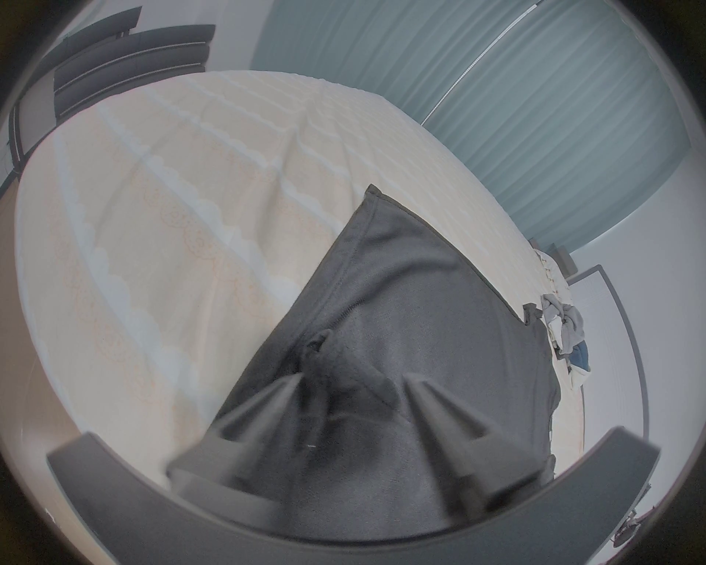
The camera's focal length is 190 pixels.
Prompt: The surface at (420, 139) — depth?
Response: ~573 millimetres

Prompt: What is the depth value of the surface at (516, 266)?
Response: ~451 millimetres

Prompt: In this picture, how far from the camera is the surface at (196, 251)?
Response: ~94 millimetres

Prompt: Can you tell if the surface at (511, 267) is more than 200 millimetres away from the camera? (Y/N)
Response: Y

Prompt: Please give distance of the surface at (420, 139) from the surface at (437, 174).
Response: ~308 millimetres

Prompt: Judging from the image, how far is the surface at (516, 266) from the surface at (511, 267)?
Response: ~73 millimetres

